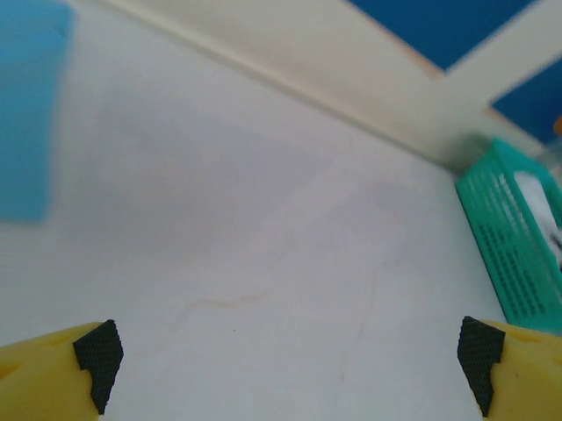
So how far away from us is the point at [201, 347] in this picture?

approx. 254 mm

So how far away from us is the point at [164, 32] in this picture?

approx. 386 mm

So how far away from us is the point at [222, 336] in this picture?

approx. 267 mm

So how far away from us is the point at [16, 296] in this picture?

approx. 205 mm

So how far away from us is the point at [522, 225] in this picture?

approx. 539 mm

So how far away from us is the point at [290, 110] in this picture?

approx. 460 mm

